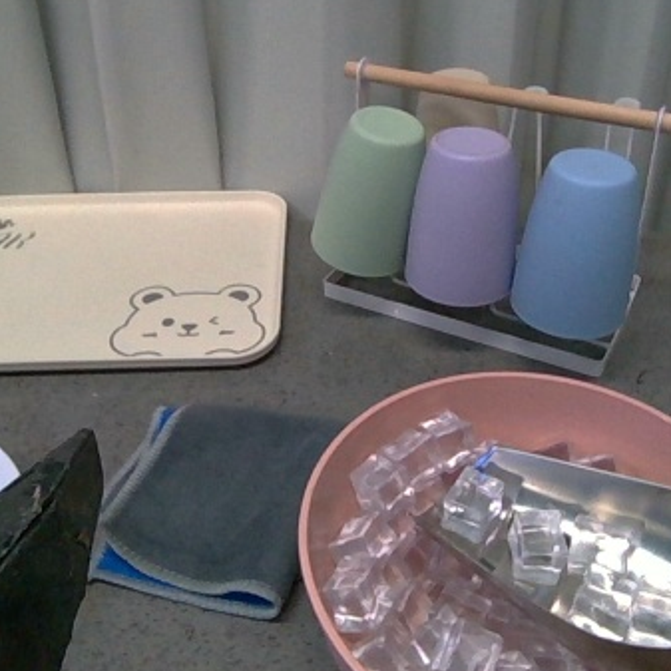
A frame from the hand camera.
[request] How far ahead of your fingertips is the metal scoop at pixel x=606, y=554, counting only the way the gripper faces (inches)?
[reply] 6.0
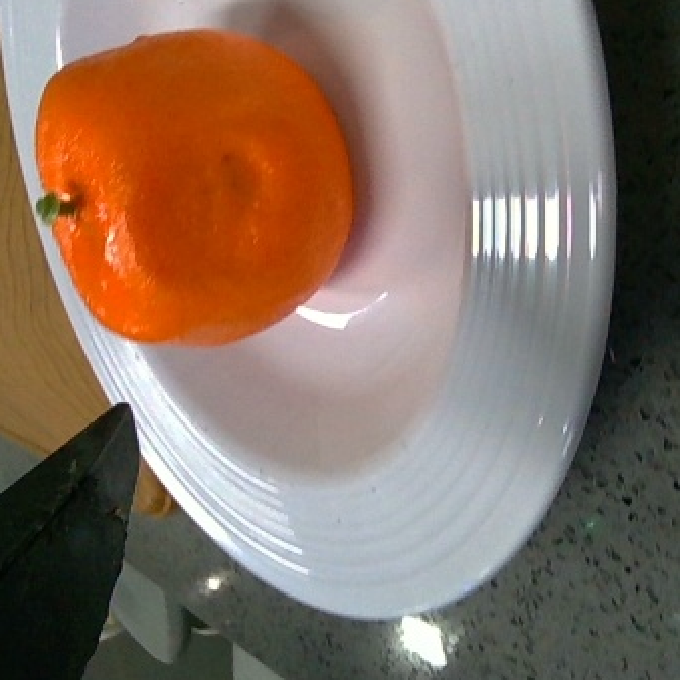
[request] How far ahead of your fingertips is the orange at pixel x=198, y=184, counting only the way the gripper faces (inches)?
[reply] 2.6
